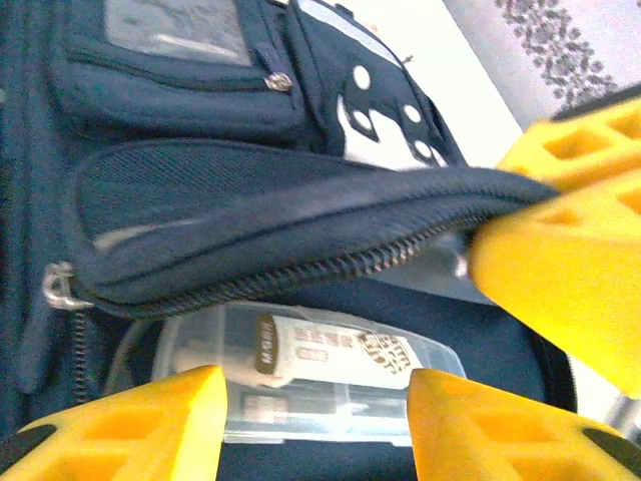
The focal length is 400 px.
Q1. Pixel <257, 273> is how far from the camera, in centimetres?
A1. ~6.3 cm

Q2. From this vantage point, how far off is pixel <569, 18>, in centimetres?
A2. ~56.8 cm

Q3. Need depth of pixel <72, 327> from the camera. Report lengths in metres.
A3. ~0.122 m

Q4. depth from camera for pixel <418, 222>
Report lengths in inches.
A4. ~2.5 in

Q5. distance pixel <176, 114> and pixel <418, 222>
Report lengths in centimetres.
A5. ~15.1 cm

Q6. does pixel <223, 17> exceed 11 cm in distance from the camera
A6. yes

